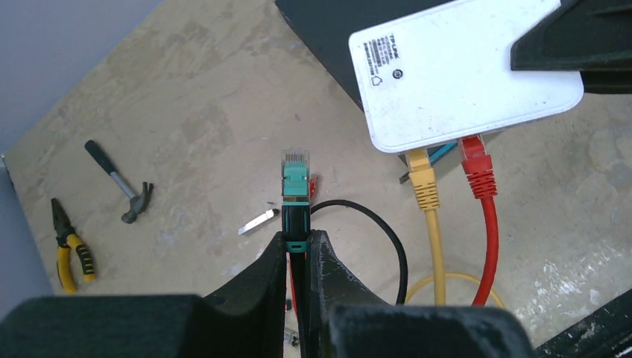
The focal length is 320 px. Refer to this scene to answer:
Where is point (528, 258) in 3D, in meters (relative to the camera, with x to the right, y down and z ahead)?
(0.218, 0.080, 0.333)

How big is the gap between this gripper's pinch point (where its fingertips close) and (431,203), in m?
0.07

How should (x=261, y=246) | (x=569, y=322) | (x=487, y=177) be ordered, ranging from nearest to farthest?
(x=487, y=177), (x=569, y=322), (x=261, y=246)

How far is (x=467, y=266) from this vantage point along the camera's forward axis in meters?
0.35

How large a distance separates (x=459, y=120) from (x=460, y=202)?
0.732 feet

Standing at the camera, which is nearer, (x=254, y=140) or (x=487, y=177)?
(x=487, y=177)

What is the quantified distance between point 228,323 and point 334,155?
371 mm

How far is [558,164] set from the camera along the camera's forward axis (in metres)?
0.34

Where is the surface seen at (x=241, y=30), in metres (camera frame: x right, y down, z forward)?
(-0.119, -0.227, 0.478)

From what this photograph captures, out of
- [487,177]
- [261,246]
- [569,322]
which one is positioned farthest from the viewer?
[261,246]

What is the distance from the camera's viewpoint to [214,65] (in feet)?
1.58

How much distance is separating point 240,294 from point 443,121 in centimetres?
13.3

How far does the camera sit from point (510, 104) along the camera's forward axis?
157 mm

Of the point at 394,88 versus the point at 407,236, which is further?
the point at 407,236

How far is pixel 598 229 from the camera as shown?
1.050 feet

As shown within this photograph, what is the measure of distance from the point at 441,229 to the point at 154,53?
0.51 meters

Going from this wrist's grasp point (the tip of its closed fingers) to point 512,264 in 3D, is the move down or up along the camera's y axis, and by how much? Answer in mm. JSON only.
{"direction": "down", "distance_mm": 63}

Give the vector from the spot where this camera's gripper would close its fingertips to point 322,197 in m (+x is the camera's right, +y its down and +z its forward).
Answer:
(0.010, -0.005, 0.256)

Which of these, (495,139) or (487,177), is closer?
(487,177)

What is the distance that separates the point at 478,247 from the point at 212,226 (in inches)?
13.22

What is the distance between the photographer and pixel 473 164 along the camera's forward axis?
0.17 m

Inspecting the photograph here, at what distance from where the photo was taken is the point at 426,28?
0.546ft

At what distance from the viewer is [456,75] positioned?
16.3 cm

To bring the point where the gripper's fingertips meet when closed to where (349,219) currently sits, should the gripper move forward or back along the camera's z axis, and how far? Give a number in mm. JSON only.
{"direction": "forward", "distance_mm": 243}

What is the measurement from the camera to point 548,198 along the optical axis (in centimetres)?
33.6

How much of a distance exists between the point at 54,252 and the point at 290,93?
1.520ft

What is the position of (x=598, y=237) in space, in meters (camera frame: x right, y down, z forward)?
(0.280, 0.056, 0.319)
